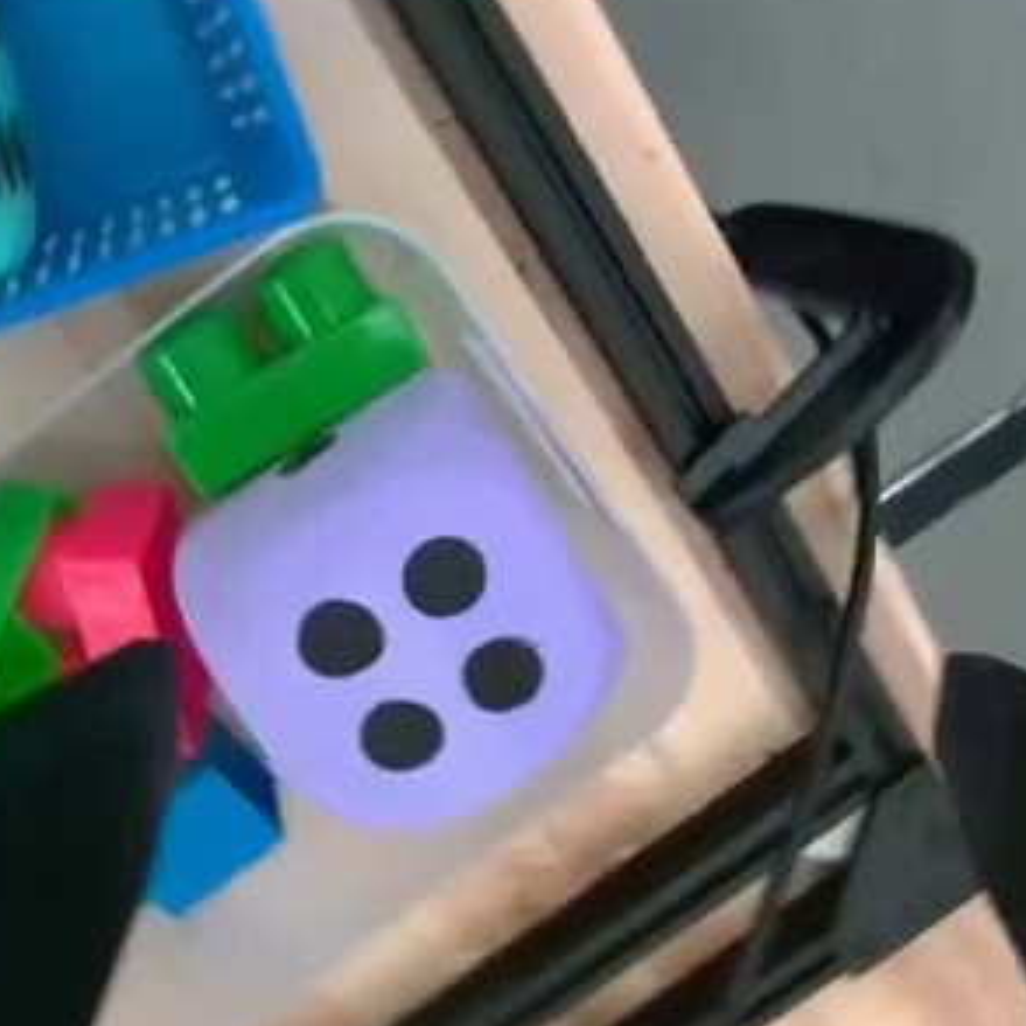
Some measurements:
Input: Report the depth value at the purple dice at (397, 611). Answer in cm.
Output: roughly 23.3 cm
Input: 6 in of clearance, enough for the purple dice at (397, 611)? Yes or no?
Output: yes
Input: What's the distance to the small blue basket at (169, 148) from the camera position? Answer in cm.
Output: roughly 27.5 cm
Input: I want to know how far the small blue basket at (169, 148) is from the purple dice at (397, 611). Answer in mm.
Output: roughly 129 mm
